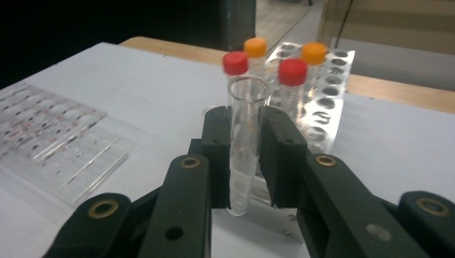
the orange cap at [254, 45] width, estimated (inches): 0.8
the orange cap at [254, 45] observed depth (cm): 21.3
